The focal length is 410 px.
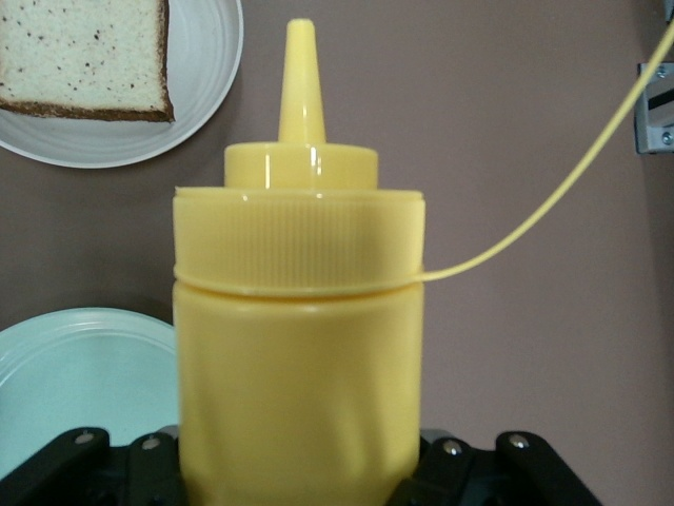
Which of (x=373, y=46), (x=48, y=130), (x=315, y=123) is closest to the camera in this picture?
(x=315, y=123)

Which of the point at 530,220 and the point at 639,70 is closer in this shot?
the point at 530,220

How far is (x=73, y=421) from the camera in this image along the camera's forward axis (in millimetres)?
270

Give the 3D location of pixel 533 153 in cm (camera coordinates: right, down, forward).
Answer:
(16.8, -8.8, 35.2)

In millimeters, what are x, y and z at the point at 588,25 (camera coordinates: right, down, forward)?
(225, -207, 366)

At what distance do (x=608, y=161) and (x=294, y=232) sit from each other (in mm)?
396

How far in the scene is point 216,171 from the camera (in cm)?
30.1

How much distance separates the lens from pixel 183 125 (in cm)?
28.1

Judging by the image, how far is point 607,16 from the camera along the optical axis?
370mm

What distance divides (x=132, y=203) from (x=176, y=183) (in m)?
0.034

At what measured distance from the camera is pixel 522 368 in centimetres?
34.5

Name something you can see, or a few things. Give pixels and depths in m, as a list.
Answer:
- yellow squeeze bottle [300,317]: 0.073 m
- slice [85,54]: 0.270 m
- mint-green plate [75,381]: 0.269 m

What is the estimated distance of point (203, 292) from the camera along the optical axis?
0.077 m

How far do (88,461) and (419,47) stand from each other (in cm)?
34.7

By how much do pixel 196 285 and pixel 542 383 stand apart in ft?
1.160

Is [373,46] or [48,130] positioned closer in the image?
[48,130]

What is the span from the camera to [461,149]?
0.339 meters

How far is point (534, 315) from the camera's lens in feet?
1.142
